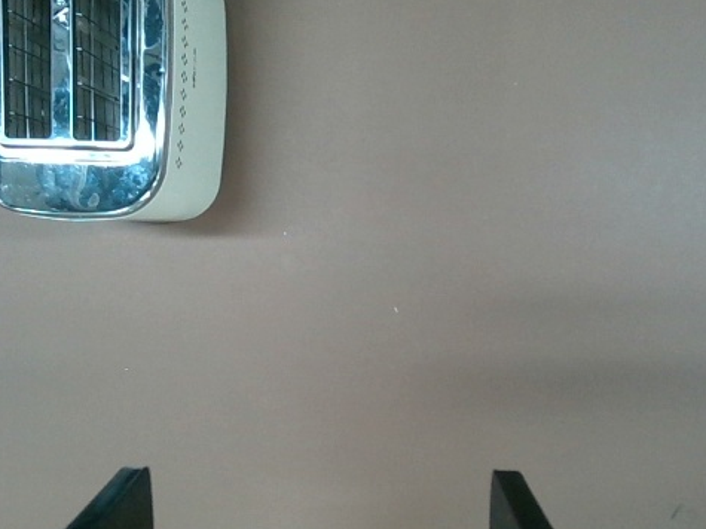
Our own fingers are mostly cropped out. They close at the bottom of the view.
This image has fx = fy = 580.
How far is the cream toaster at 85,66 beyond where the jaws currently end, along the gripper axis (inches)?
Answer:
11.6 in
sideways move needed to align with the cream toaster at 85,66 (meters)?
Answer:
0.199 m to the left
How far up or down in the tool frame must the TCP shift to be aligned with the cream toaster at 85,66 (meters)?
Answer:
0.207 m up
